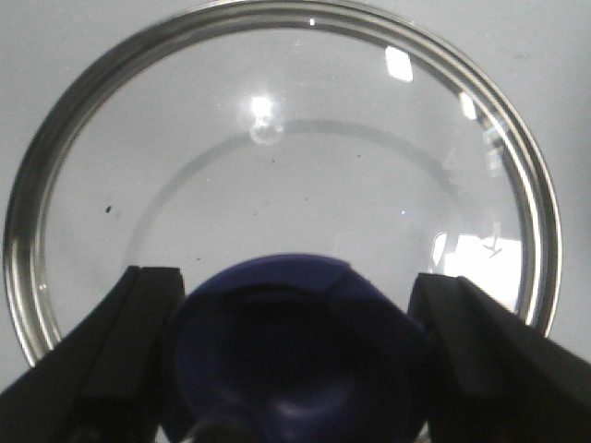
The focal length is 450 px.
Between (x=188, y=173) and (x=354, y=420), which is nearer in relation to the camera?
(x=354, y=420)

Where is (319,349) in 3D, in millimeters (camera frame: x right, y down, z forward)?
(5, 30, 92)

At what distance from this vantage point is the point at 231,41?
186 mm

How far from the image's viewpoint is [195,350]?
3.56 inches

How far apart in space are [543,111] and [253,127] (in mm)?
120

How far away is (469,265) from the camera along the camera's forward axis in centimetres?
20.0

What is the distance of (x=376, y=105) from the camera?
189mm

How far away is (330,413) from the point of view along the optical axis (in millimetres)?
92

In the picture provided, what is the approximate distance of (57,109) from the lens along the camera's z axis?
6.47 inches

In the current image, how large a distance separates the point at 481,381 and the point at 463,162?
0.129 metres

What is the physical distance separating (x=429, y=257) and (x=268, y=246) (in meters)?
0.072

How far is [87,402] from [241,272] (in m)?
0.033

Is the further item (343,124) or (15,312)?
(343,124)

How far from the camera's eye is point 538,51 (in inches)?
7.21

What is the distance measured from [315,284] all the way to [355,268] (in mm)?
117

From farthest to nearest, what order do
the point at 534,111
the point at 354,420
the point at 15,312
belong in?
the point at 534,111 > the point at 15,312 > the point at 354,420

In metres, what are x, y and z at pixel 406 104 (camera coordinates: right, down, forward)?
(0.046, -0.040, 0.188)

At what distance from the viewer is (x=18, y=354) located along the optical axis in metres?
0.219

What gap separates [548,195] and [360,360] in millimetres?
124

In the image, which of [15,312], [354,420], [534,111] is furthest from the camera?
[534,111]

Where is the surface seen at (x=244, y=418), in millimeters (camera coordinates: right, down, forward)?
(-10, 44, 91)

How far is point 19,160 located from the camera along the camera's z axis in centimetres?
20.1

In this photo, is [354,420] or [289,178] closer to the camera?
[354,420]
